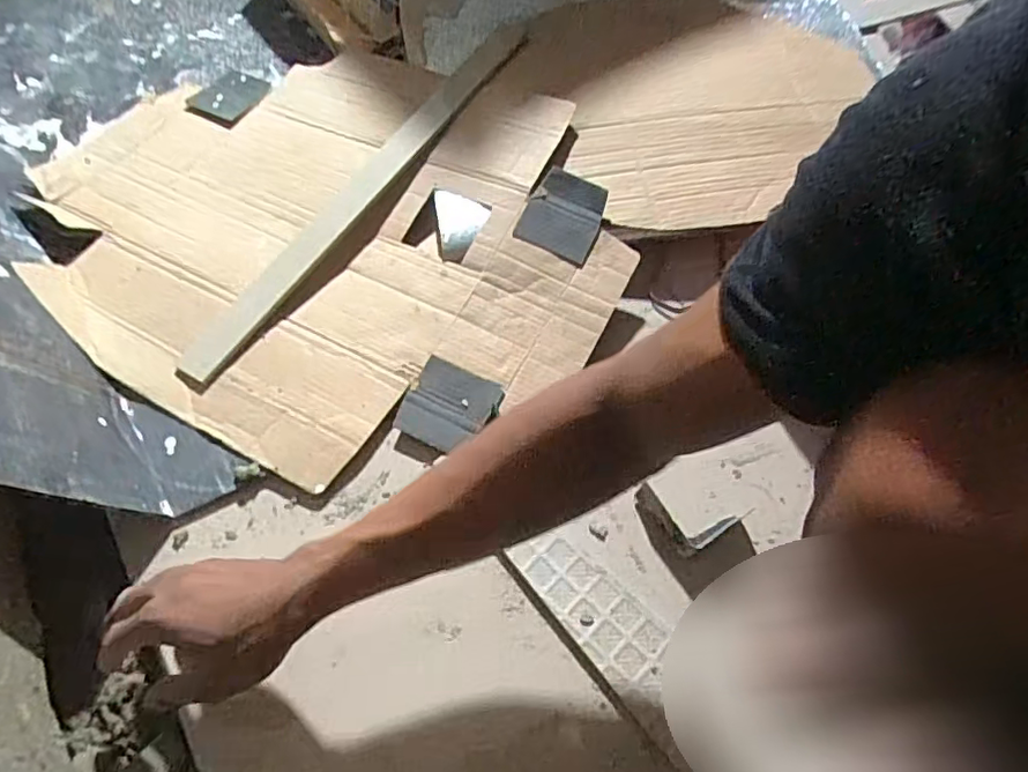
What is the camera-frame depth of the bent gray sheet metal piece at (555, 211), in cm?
71.9
